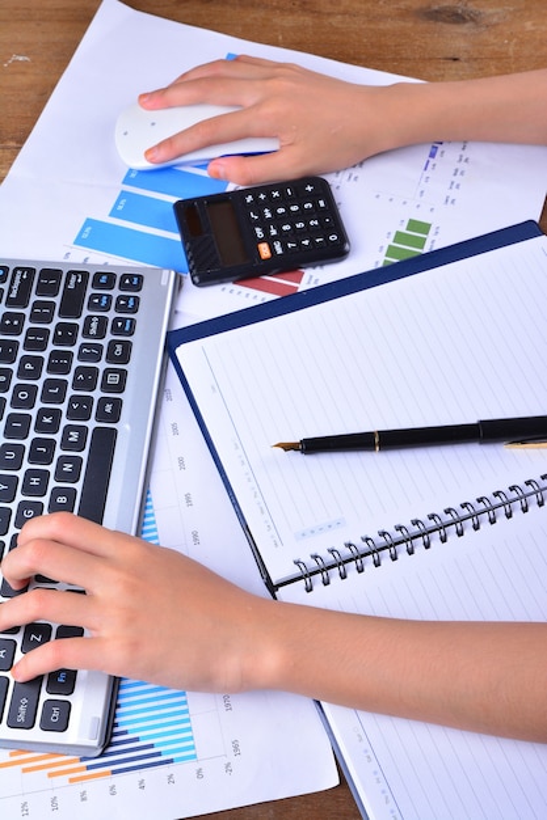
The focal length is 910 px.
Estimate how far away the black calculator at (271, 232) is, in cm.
75.5
